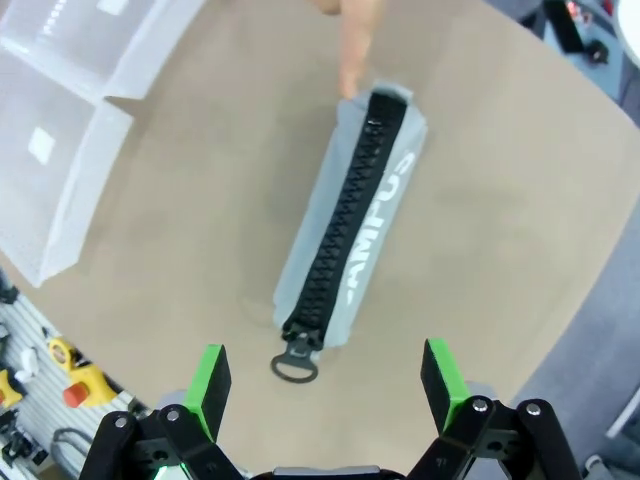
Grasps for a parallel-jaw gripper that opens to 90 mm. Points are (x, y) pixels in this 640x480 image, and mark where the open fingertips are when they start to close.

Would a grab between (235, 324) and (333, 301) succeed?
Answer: No

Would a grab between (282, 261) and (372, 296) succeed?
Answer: Yes

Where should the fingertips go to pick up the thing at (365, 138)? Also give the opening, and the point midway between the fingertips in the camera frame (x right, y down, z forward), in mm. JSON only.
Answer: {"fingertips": [[297, 226], [384, 264]], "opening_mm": 71, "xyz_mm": [15, -1, 268]}

